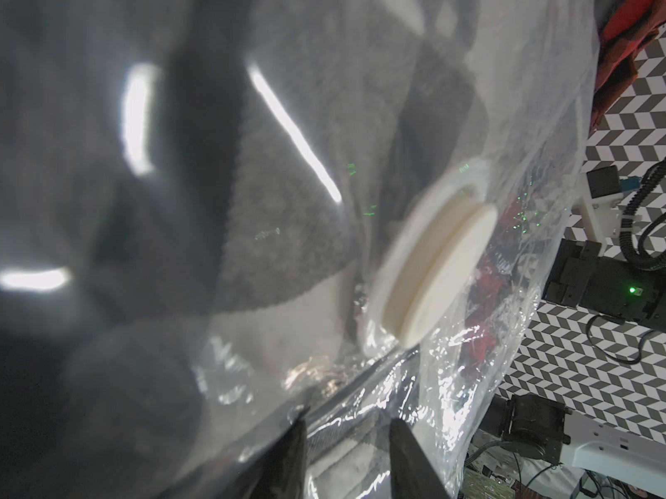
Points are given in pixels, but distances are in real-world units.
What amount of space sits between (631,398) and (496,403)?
0.419 meters

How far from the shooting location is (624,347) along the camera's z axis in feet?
1.961

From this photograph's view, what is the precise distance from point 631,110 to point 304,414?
0.683m

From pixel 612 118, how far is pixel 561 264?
363mm

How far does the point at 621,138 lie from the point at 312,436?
682 millimetres

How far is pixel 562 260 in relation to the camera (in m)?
0.315

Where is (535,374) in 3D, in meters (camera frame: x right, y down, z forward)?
(0.502, 0.293, 0.724)

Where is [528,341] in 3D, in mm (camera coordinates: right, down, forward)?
(469, 210, 704)

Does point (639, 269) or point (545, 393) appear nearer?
point (639, 269)

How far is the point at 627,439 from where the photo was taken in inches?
15.03

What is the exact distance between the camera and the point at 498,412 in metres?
0.439

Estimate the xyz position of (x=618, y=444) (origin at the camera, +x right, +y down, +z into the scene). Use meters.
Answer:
(0.365, 0.235, 0.377)

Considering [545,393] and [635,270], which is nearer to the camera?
[635,270]

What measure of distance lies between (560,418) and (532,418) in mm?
38

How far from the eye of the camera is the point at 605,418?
0.671 m

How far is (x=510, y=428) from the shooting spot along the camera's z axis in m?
0.423

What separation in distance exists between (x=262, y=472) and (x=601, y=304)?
37.7 centimetres

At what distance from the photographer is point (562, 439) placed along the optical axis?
39.1 centimetres

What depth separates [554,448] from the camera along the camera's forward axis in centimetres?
39.6

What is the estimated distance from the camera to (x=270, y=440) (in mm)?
80
